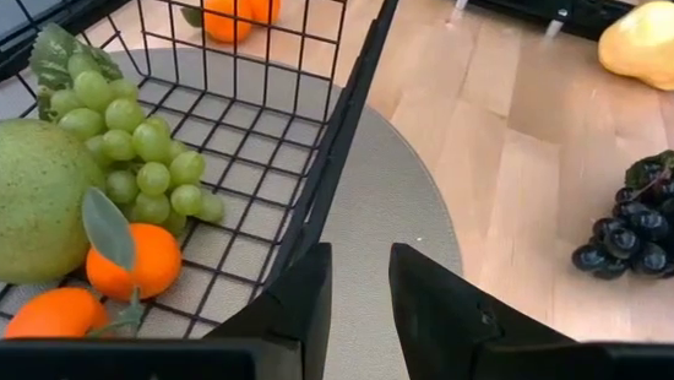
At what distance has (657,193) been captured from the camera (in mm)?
274

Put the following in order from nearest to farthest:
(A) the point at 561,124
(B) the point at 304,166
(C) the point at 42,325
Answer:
(C) the point at 42,325
(B) the point at 304,166
(A) the point at 561,124

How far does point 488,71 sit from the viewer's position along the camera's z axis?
1.422 ft

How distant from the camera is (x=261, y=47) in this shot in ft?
1.31

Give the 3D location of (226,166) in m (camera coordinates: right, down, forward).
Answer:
(-0.086, -0.018, 0.303)

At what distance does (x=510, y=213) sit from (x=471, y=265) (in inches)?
2.42

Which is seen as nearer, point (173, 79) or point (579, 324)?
point (579, 324)

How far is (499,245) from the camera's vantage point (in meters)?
0.29

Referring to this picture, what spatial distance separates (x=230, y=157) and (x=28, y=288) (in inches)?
6.02

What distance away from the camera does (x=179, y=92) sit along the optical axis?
34.9 centimetres

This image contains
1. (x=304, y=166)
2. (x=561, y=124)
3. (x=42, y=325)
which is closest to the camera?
(x=42, y=325)

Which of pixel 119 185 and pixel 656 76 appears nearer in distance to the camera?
pixel 119 185

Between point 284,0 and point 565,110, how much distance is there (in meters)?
0.33

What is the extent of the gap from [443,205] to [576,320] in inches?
4.61

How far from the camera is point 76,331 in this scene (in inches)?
6.77

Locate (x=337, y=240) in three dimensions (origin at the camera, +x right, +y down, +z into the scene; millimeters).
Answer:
(0, 36, 281)

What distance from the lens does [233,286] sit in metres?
0.24

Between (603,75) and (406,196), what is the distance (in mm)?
315

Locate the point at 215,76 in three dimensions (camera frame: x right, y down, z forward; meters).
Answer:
(-0.114, -0.106, 0.368)

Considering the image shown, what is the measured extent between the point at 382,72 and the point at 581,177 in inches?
8.09

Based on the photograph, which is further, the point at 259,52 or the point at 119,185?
the point at 259,52

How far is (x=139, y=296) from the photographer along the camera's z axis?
0.20 m

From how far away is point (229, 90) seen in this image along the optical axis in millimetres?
360
